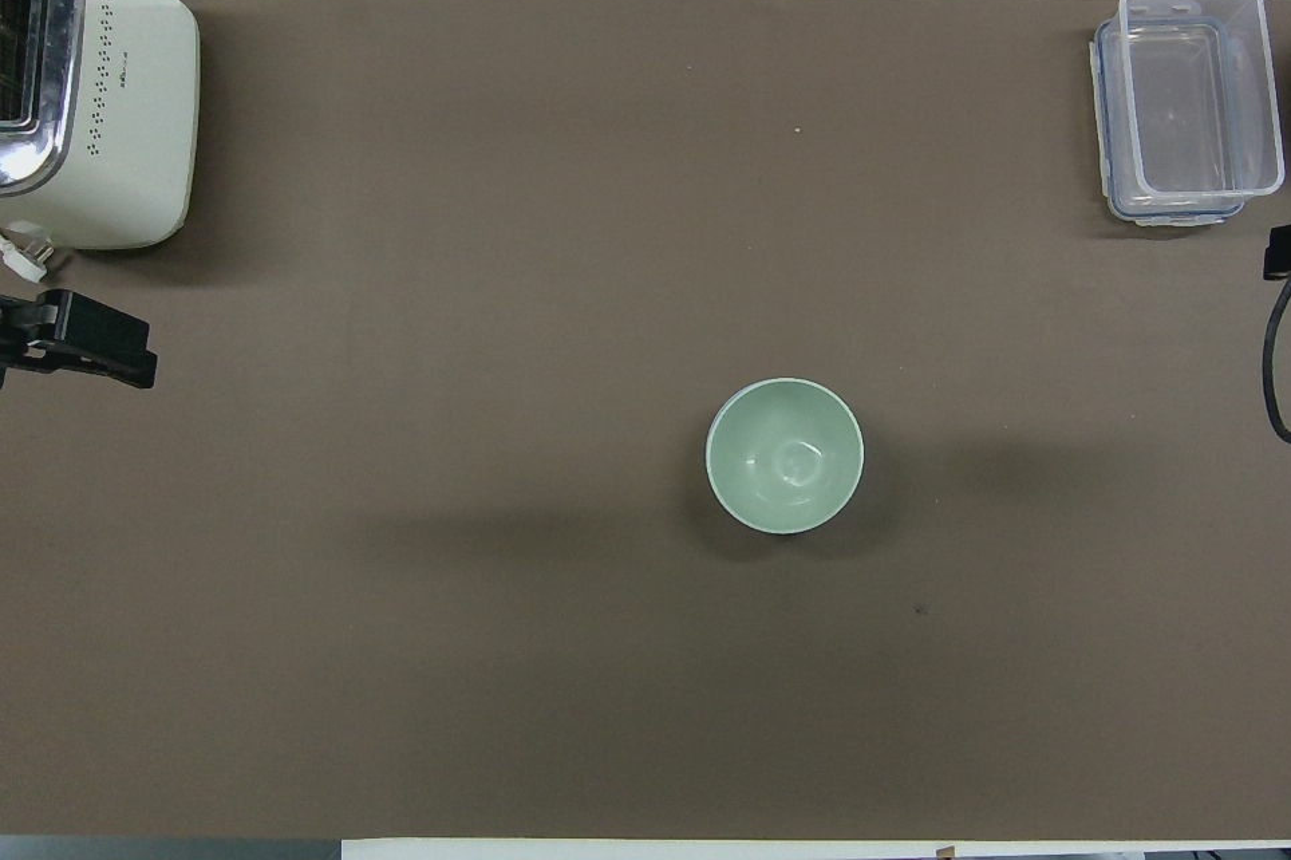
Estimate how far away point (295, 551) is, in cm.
83.8
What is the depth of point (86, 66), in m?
0.73
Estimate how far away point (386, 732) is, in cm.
81.9
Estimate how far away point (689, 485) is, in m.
0.85
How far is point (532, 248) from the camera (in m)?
0.88
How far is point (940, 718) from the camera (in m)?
0.82
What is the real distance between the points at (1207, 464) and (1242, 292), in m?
0.17
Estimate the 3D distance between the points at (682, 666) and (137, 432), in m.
0.55
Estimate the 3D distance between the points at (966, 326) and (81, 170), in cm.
75.8
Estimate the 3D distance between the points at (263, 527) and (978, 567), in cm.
65.7
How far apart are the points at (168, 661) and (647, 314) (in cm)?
53.2
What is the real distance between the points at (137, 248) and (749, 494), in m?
0.61
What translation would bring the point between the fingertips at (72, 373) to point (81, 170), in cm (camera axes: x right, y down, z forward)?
-13.2, -16.2, 18.7
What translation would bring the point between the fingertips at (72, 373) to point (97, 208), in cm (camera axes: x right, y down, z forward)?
-14.5, -13.9, 22.3
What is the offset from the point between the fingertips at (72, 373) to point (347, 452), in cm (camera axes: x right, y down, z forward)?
2.9, 7.1, 30.4
